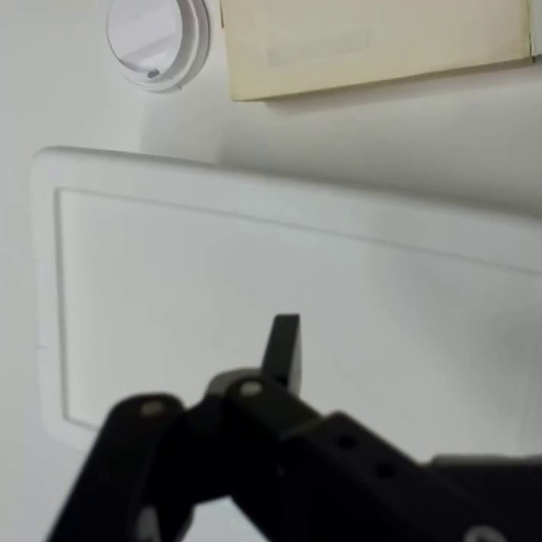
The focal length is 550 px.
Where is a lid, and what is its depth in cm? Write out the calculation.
Pixel: (156, 27)
Opposite edges: (109, 45), (208, 45)
Apparent span = 208 − 109 = 99 px
Real span ≈ 7.6 cm
Distance = focal length × real span ÷ apparent span = 550 × 7.6 ÷ 99 = 42.2 cm
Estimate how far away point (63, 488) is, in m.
0.560
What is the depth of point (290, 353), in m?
0.134
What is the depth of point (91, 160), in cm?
31.3
